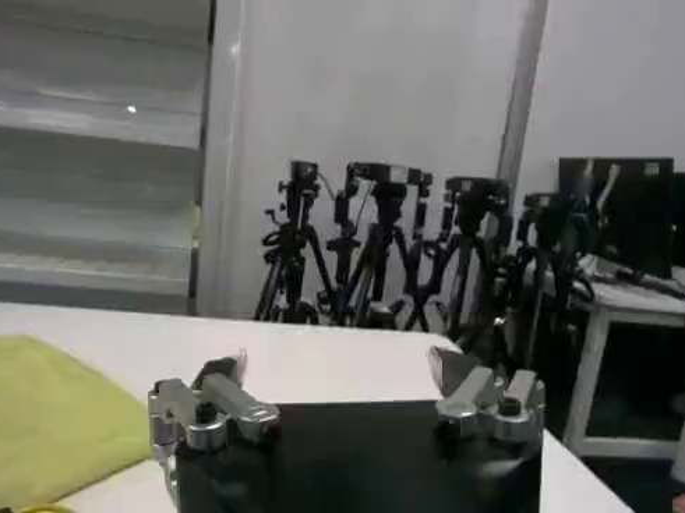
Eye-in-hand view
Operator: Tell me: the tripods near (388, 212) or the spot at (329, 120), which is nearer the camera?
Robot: The tripods near (388, 212)
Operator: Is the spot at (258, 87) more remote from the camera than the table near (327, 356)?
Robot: Yep
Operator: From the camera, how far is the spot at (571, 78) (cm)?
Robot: 182.2 cm
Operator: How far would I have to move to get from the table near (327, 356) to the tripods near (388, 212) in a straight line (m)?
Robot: 0.792 m
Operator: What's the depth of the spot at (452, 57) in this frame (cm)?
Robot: 173.9 cm
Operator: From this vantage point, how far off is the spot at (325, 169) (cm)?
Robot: 171.8 cm
